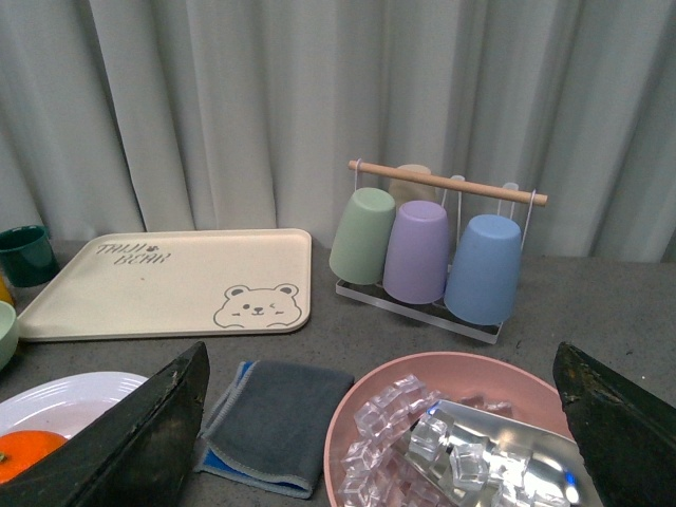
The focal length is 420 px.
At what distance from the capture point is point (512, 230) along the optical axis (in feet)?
1.405

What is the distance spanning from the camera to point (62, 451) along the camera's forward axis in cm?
6.6

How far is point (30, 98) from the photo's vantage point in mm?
619

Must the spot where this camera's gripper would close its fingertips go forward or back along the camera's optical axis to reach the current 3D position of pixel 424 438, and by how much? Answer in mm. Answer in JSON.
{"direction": "forward", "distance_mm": 212}

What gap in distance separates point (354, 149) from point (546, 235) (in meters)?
0.367

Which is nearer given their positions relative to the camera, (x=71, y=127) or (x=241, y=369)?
(x=241, y=369)

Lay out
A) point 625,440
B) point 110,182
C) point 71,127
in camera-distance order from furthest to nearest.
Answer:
point 110,182 → point 71,127 → point 625,440

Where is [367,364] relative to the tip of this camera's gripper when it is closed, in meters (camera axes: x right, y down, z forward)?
(0.025, 0.101, 0.388)

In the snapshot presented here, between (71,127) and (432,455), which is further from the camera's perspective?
(71,127)

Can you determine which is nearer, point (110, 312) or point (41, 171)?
point (110, 312)

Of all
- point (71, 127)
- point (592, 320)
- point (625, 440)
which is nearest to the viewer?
point (625, 440)

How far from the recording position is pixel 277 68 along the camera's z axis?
1.987 ft

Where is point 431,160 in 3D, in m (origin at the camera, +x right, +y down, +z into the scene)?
(0.143, -0.152, 0.646)

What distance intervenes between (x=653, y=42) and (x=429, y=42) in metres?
0.284

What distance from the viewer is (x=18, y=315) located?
57.8 centimetres

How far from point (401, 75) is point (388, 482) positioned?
53.4 centimetres

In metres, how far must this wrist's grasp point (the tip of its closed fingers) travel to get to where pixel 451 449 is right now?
0.249

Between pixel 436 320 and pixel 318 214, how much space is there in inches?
11.19

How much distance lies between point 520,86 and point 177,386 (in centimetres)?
64.7

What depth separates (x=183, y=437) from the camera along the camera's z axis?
8.6 cm

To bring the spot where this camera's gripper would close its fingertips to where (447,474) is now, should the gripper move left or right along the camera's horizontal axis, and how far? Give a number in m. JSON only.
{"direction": "right", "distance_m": 0.070}

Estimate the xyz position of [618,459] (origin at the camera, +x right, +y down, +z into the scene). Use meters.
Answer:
(0.054, 0.039, 0.080)

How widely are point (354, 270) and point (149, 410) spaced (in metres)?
0.457

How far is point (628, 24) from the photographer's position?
1.786 ft

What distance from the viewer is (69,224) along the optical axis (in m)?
0.752

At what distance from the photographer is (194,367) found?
0.090 m

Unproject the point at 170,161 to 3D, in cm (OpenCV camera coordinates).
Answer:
(-26.5, -15.4, 66.2)
